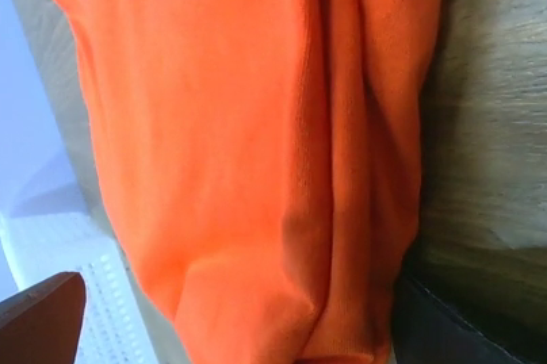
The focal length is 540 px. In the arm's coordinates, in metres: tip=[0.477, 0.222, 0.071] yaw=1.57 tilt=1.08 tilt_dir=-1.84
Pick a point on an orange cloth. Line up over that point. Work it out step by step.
Orange cloth: pixel (255, 20)
Going straight down, the gripper lands at: (251, 273)
Error right in the image ≈ -0.008 m
Error up in the image ≈ 0.067 m
Image right, in the arm's axes = (cos(yaw), sin(yaw)) = (cos(1.57), sin(1.57)) = (0.001, 1.000)
Image up, in the arm's axes = (-sin(yaw), cos(yaw)) = (-1.000, 0.001)
Move = error right × image right + error up × image up = -0.008 × (0.001, 1.000) + 0.067 × (-1.000, 0.001) = (-0.067, -0.008) m
Goal = tip + move = (0.477, 0.222) + (-0.067, -0.008) = (0.410, 0.214) m
Length of the move = √((-0.067)² + (-0.008)²) = 0.067 m
Lined up already (within 0.02 m)? 0.067 ≥ 0.02, so no
